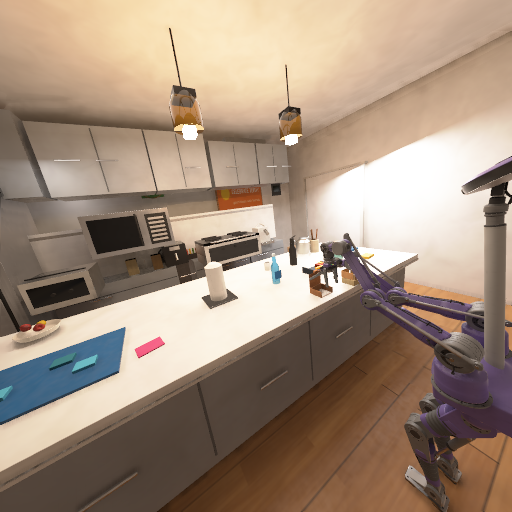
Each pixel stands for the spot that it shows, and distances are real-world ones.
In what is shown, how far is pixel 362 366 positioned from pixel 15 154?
4.459 metres

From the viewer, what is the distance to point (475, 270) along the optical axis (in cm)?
265.3

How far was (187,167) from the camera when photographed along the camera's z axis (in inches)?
117.11

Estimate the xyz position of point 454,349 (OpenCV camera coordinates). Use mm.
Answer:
(725, 341, 686)

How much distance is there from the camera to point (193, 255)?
11.504 ft

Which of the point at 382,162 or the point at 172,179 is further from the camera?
the point at 382,162

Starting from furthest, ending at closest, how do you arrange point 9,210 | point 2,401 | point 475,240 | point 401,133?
point 401,133
point 475,240
point 9,210
point 2,401

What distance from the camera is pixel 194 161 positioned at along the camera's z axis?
314.2 centimetres

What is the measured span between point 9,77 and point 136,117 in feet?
3.816

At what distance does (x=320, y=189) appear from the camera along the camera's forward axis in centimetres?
443.3

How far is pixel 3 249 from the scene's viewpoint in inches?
77.15

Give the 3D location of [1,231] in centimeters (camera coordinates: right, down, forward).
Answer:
(-270.9, -26.1, 200.1)

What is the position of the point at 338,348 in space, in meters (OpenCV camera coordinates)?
(0.790, 0.886, 1.800)

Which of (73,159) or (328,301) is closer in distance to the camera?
(328,301)

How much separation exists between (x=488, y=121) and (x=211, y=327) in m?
3.886

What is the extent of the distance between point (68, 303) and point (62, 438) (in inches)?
74.34

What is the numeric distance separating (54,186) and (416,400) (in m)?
4.412

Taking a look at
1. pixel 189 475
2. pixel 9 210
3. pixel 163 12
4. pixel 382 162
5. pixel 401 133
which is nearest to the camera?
pixel 189 475

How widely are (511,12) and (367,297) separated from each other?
3.230 m

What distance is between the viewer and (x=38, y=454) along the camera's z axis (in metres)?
0.691

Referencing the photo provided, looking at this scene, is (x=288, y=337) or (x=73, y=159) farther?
(x=73, y=159)

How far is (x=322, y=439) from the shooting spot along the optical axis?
134.7 cm

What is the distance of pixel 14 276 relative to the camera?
6.586 feet
